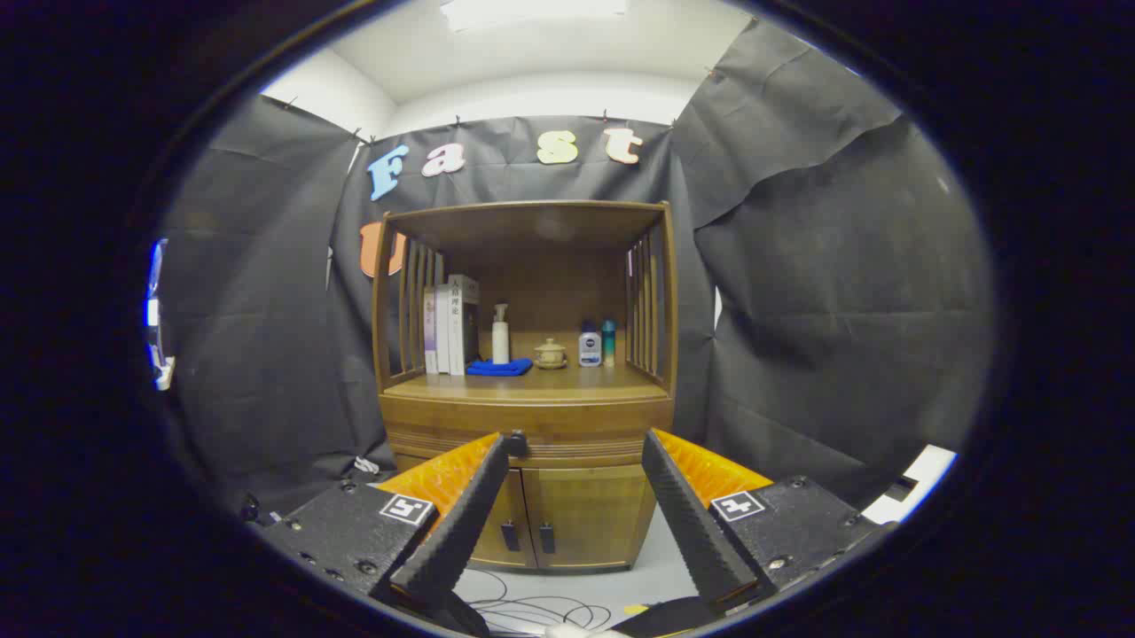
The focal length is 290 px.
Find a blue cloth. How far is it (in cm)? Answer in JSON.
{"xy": [482, 369], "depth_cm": 68.0}
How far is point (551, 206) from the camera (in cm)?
49.1
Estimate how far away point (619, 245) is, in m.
0.77
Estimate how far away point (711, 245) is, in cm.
101.1
